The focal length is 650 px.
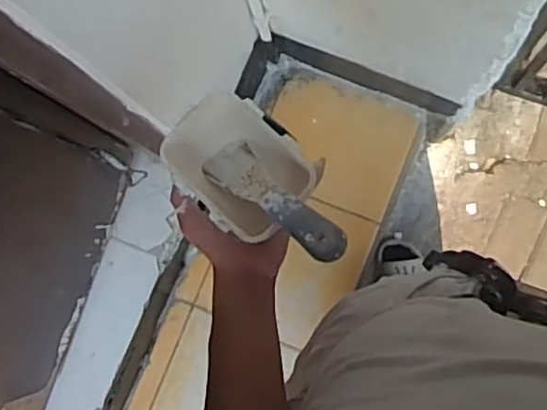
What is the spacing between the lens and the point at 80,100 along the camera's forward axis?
0.757 meters

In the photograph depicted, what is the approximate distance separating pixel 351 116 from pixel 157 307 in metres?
0.541

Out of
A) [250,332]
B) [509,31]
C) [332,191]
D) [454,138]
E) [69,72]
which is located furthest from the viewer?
[454,138]

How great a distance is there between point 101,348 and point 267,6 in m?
0.674

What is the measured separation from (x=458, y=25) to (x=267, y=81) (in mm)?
545

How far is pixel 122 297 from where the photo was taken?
3.913 ft

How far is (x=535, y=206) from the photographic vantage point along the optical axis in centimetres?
150.8

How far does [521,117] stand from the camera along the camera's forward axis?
155.0cm

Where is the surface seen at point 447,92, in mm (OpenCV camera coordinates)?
(303, -195, 1132)

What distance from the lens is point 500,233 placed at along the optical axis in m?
1.522

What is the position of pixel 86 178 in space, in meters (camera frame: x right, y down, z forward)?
(-0.293, -0.042, 1.022)

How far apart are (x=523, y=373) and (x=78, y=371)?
0.982 m

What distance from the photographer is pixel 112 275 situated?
1.191 m

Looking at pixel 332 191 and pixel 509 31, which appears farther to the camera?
pixel 332 191

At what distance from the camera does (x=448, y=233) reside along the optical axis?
1.529 m

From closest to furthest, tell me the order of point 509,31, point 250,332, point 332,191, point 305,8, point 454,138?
point 250,332 < point 509,31 < point 305,8 < point 332,191 < point 454,138

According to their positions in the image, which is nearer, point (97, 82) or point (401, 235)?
point (97, 82)

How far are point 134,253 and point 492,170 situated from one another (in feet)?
2.803

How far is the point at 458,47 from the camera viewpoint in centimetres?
94.4

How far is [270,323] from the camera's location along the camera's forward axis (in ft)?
2.026

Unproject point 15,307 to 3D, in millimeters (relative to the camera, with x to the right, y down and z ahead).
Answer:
(-363, 144, 922)

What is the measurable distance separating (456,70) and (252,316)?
1.994 feet

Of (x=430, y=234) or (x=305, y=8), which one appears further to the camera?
(x=430, y=234)
